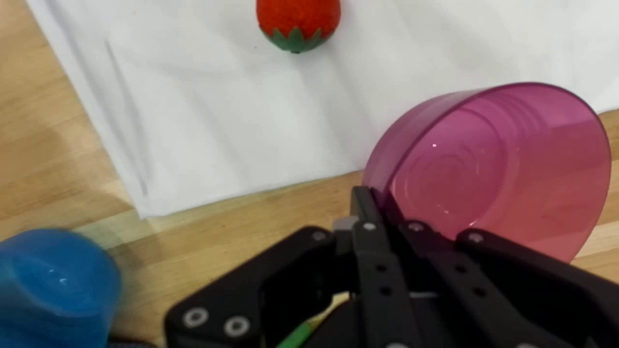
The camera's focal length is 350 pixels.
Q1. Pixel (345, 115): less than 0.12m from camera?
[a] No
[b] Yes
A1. a

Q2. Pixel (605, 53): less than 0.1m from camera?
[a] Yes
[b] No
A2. b

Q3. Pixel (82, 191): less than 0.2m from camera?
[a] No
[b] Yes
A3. a

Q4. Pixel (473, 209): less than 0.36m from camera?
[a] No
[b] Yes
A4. b

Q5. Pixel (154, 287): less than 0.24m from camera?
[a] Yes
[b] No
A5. b

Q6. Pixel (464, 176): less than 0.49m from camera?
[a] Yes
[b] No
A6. a

